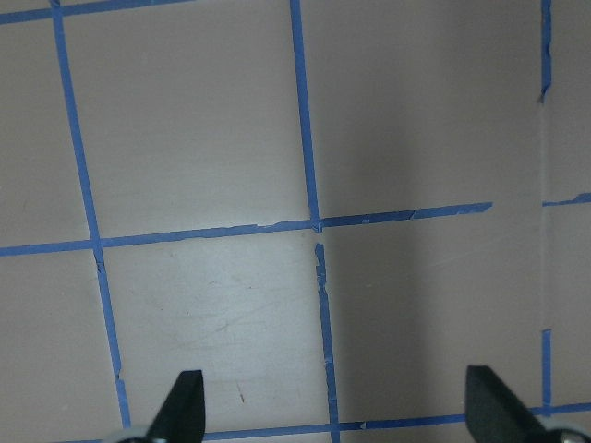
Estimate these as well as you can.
Depth to the spot at pixel <306, 320>, please. Use centimeters.

47.6

I need the actual distance from the spot at pixel <306, 320> to the spot at pixel <137, 402>, not the on-screen one. Use centimeters.

22.1

please estimate depth for the spot at pixel <462, 341>
Use centimeters.

47.5

How far does the spot at pixel <404, 414> lie from the point of view of this shot, in centimeters?

49.1

how far away is the spot at pixel <137, 402> from the camera in this shot
Use centimeters.

49.6

